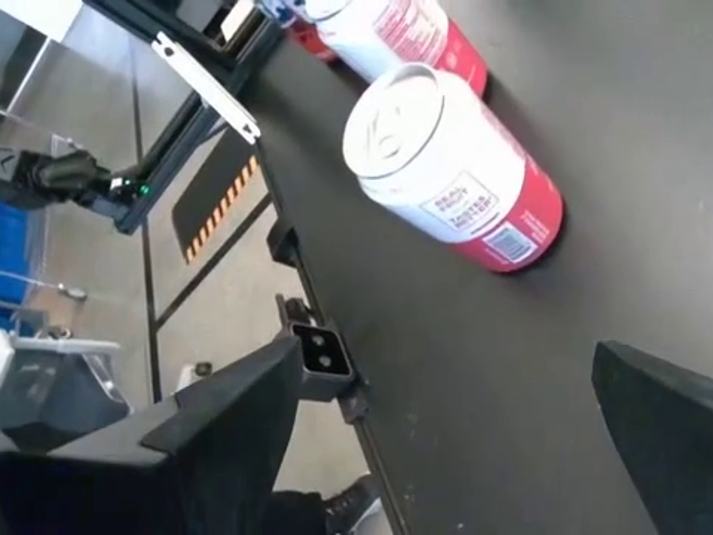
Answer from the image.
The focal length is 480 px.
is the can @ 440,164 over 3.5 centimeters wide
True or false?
True
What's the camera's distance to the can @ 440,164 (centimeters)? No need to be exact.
The camera is 20 centimeters from the can @ 440,164.
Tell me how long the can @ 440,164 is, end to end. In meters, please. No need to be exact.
Maybe 0.13 meters.
